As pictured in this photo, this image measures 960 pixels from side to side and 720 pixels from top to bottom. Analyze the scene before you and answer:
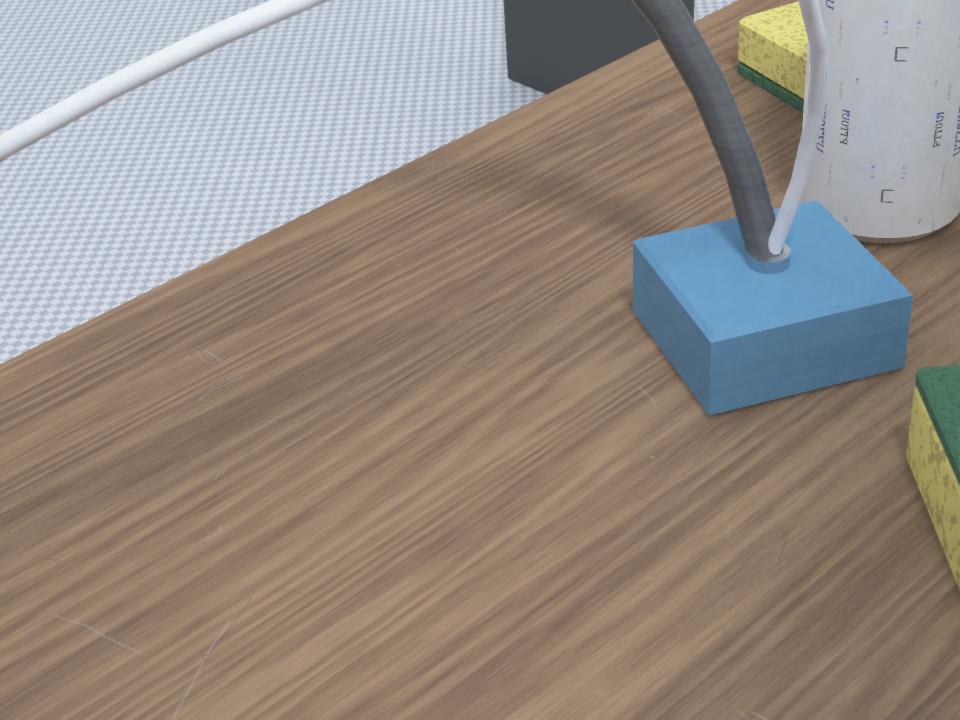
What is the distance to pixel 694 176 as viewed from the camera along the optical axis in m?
0.679

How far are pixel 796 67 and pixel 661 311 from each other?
0.663 ft

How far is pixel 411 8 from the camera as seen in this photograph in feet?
10.168

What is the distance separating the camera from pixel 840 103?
0.595 m

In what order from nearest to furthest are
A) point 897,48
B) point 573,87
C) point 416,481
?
point 416,481 < point 897,48 < point 573,87

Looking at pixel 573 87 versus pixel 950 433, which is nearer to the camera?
pixel 950 433

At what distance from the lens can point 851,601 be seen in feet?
1.531

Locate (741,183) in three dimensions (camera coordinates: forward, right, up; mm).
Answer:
(547, 90, 61)

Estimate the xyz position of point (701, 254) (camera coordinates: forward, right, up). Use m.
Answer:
(0.563, 0.079, 0.037)

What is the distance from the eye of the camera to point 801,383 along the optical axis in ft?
1.787

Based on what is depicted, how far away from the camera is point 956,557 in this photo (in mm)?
466

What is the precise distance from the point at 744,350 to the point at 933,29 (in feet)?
0.467

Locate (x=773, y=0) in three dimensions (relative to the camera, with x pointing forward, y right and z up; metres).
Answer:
(0.824, 0.152, 0.187)

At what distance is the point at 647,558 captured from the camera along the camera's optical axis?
48.7 centimetres

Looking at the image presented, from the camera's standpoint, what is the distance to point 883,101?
0.585m

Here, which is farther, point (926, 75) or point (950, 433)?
point (926, 75)

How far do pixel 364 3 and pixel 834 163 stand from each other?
2626 millimetres

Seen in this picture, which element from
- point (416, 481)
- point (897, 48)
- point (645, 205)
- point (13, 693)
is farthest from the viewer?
point (645, 205)

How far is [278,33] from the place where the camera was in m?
3.040

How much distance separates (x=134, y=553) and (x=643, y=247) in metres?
0.208

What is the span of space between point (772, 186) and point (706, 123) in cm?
12.8

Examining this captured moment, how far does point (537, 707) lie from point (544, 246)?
0.803 feet

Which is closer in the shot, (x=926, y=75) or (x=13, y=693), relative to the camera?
(x=13, y=693)
